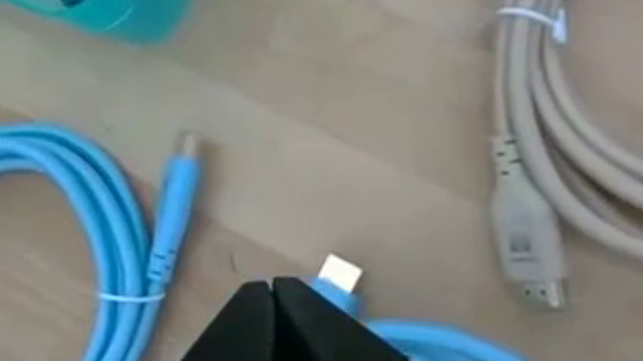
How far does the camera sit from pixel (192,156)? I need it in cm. 24.0 cm
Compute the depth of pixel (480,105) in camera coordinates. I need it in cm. 23.1 cm
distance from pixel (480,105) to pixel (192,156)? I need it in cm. 10.0 cm
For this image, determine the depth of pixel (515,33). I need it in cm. 22.2 cm
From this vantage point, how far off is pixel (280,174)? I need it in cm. 24.2 cm
